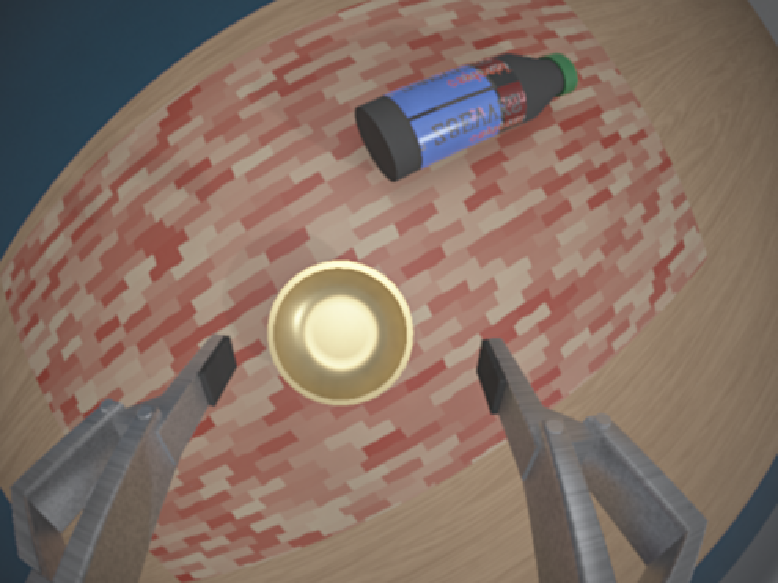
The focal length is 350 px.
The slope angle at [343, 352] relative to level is 0 degrees.
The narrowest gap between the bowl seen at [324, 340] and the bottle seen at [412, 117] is 4.7cm.
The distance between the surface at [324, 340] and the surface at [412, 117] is 12.6cm.
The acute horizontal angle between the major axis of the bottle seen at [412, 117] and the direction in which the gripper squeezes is 30 degrees.
